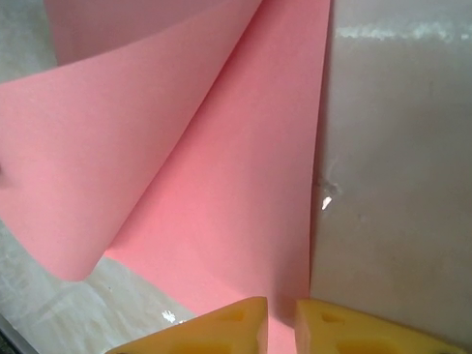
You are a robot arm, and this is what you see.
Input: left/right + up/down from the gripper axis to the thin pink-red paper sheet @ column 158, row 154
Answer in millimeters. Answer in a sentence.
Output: Move 30 mm to the left and 37 mm up.
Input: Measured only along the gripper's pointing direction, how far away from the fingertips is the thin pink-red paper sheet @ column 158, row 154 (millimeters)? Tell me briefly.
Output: Approx. 14 mm.
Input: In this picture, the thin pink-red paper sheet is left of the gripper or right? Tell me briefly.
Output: Easy: left.
